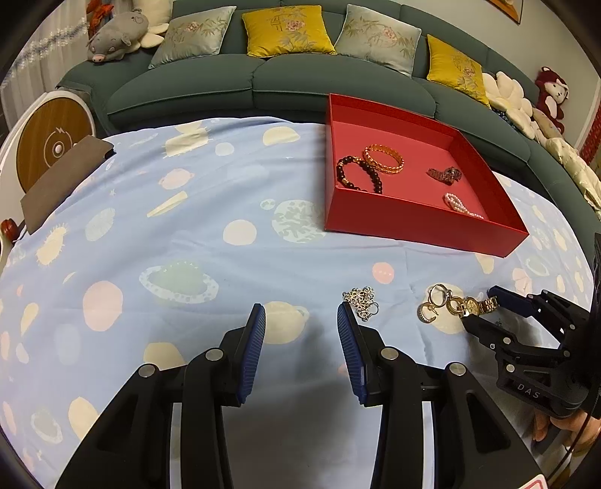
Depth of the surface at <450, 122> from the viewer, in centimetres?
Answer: 67.4
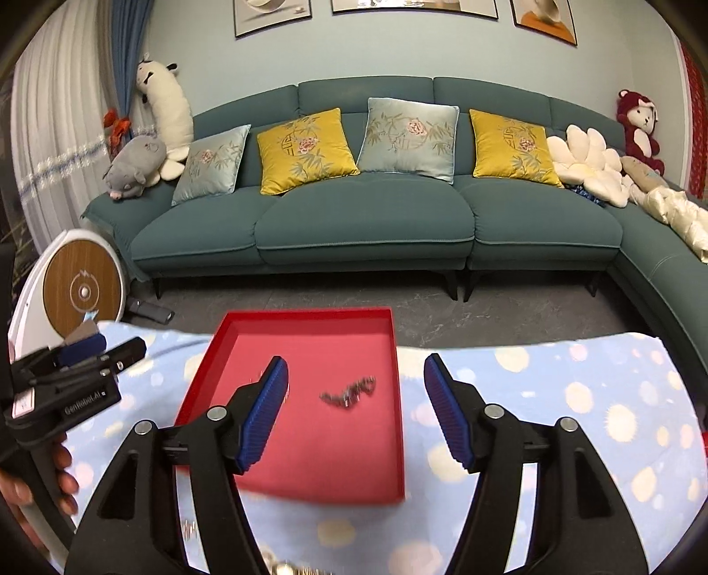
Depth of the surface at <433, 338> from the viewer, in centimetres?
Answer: 84.9
